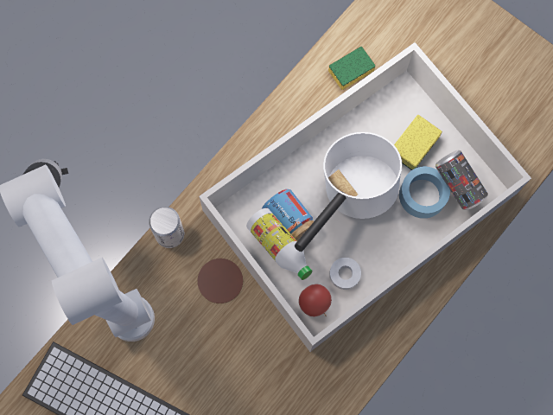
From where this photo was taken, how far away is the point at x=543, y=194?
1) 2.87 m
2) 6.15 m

1

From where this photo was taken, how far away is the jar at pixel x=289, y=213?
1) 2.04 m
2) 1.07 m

1

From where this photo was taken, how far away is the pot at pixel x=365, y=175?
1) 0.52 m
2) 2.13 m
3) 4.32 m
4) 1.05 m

2

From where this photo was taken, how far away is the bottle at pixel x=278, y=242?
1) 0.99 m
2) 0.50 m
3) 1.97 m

3

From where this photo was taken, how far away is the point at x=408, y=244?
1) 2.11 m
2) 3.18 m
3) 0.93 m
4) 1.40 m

1

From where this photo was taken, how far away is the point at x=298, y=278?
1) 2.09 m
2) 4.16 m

1

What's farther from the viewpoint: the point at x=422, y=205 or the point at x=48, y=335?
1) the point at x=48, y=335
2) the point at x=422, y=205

1

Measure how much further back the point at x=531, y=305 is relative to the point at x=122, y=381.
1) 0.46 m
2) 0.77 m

2

